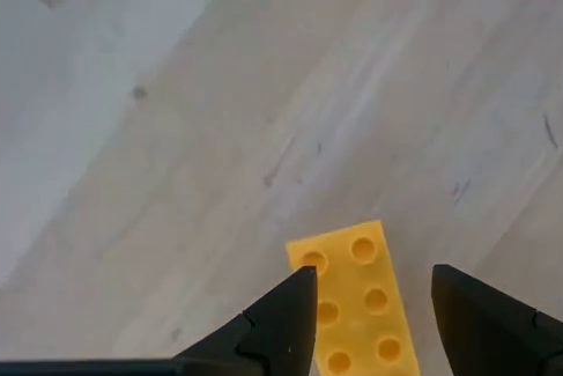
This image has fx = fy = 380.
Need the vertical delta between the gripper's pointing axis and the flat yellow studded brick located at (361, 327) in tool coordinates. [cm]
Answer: Down 1.8cm
